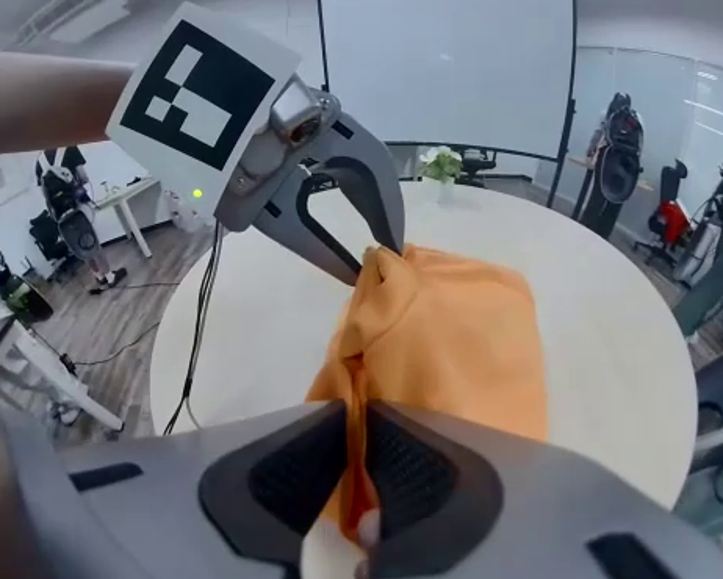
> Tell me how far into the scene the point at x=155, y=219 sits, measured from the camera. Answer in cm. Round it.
Estimated at 261 cm.
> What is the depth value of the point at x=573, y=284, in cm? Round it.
Somewhere near 33 cm.
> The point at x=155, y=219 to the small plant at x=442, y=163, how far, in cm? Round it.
Roughly 377 cm.
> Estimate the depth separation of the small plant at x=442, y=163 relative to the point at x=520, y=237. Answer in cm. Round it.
by 8 cm
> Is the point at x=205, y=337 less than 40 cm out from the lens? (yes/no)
Yes
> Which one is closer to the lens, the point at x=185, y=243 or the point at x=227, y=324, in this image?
The point at x=227, y=324 is nearer the lens.
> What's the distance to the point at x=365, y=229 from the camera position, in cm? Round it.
Roughly 52 cm from the viewpoint.
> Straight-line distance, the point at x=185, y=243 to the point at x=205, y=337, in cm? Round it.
Looks like 269 cm.
